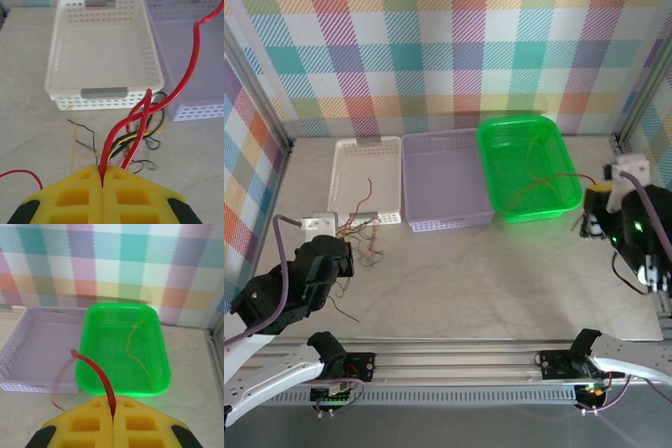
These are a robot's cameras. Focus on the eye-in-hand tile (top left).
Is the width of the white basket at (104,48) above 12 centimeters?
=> yep
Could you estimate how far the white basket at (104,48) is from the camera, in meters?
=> 0.513 meters.
